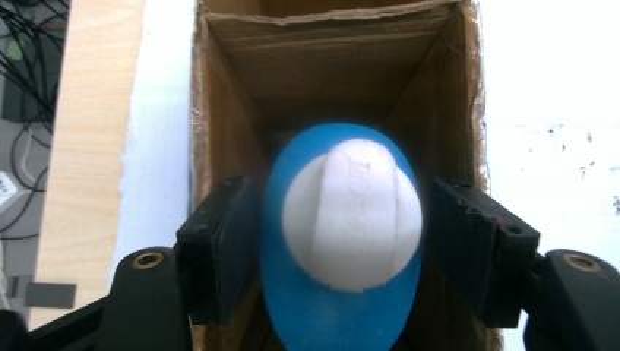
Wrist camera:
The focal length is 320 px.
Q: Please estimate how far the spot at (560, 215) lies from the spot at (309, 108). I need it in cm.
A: Roughly 22.6cm in a straight line.
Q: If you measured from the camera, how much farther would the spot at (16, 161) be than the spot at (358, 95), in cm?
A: About 83.6cm.
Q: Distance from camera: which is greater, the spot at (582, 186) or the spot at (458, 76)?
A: That's the spot at (582, 186).
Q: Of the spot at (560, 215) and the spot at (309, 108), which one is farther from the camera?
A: That's the spot at (560, 215).
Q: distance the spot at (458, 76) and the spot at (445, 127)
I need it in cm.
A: Approximately 2.1cm.
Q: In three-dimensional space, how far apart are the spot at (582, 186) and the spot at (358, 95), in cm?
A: Around 21.8cm, point to point.
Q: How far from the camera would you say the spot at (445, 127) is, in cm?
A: The camera is 12.8cm from the spot at (445, 127).
